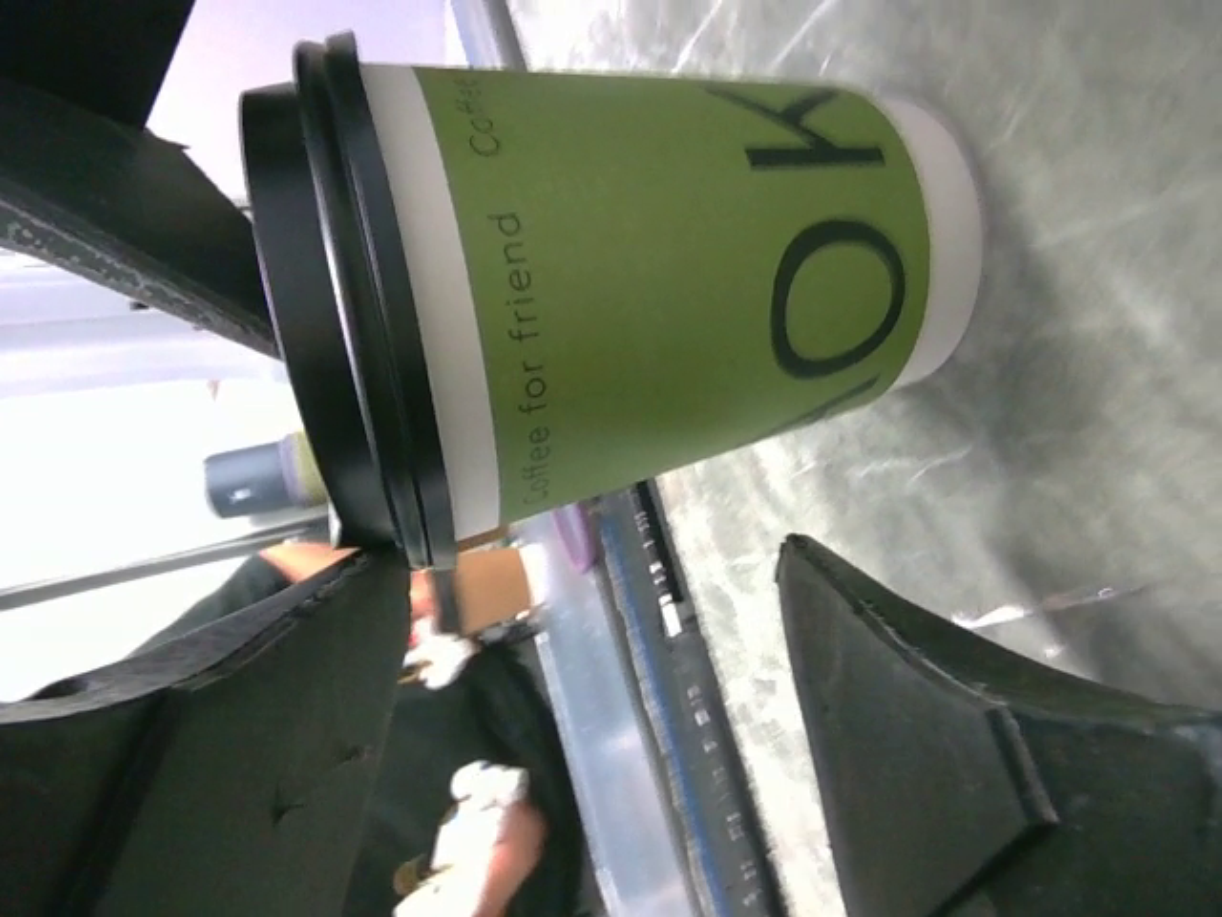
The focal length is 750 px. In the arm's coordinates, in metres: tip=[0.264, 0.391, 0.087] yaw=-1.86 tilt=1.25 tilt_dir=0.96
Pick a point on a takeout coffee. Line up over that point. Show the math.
Takeout coffee: pixel (554, 287)
Spot straight below the gripper: (914, 476)
Offset right in the image ≈ 0.013 m, ignoring height (the point only appears left of the landing spot because of the viewpoint)
Offset up in the image ≈ 0.060 m
Image right, in the arm's axes = (cos(yaw), sin(yaw)) = (cos(-1.86), sin(-1.86)) = (-0.285, -0.958)
Image up, in the arm's axes = (-sin(yaw), cos(yaw)) = (0.958, -0.285)
Move = offset right × image right + offset up × image up = 0.013 × (-0.285, -0.958) + 0.060 × (0.958, -0.285) = (0.054, -0.030) m
Target = tip + move = (0.264, 0.391) + (0.054, -0.030) = (0.318, 0.361) m
Distance to move = √(0.054² + (-0.030)²) = 0.062 m
Lined up already (within 0.02 m)? 0.062 ≥ 0.02, so no
